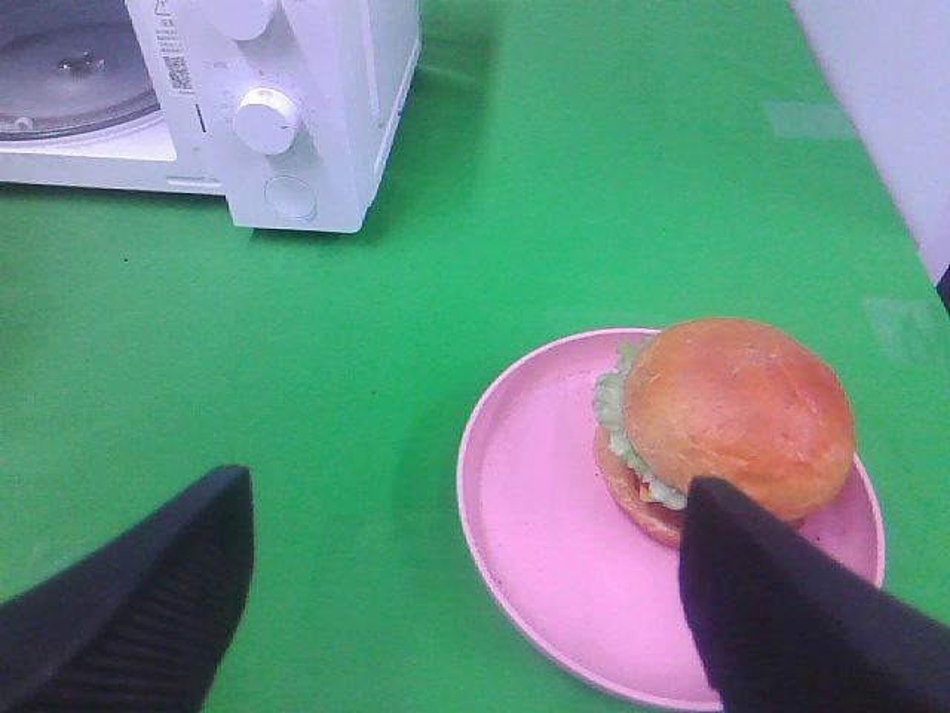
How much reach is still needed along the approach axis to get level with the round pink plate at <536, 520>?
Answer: 22.0 cm
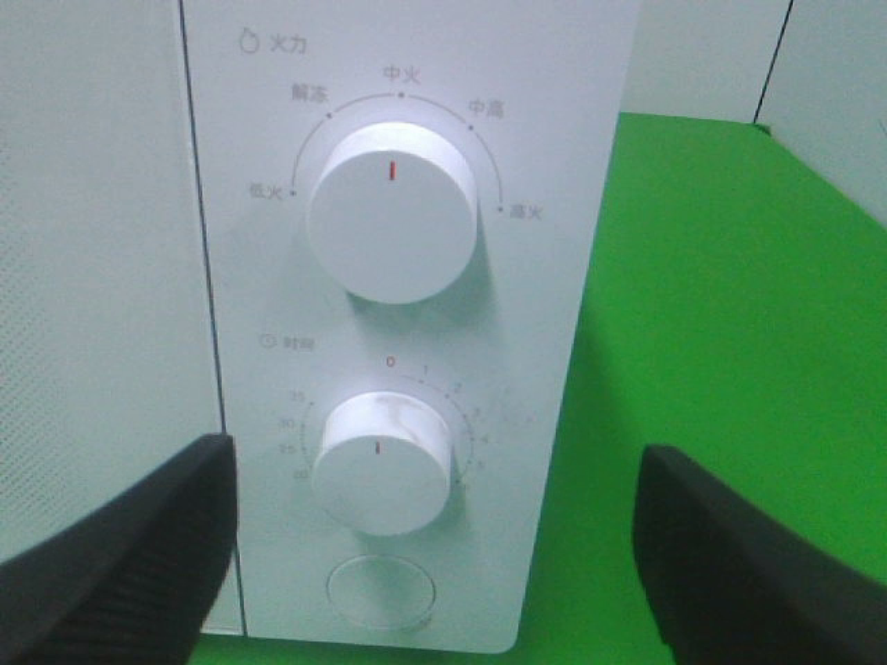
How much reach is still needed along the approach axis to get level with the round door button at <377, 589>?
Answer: 7.5 cm
